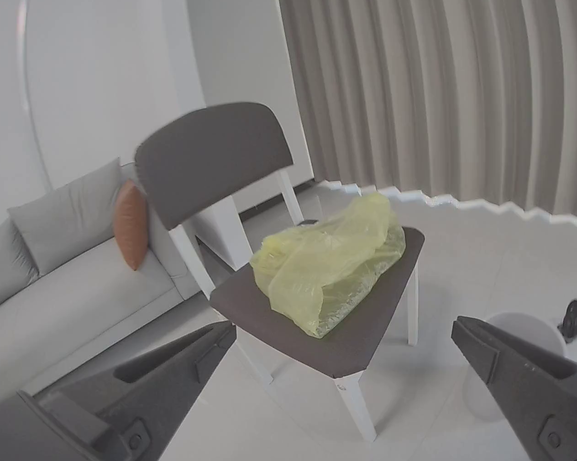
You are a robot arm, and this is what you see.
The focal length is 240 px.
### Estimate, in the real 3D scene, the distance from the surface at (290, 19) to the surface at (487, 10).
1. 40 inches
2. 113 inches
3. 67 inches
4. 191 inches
3

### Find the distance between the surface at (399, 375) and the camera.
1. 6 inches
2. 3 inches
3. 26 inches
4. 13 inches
3

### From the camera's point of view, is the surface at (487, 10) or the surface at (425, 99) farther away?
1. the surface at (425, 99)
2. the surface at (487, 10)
1

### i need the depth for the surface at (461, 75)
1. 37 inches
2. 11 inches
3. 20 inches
1

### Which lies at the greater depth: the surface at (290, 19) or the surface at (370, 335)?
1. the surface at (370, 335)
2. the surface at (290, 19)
2

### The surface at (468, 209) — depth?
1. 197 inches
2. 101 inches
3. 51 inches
3

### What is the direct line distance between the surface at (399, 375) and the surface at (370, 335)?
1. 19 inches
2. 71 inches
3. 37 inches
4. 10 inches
1

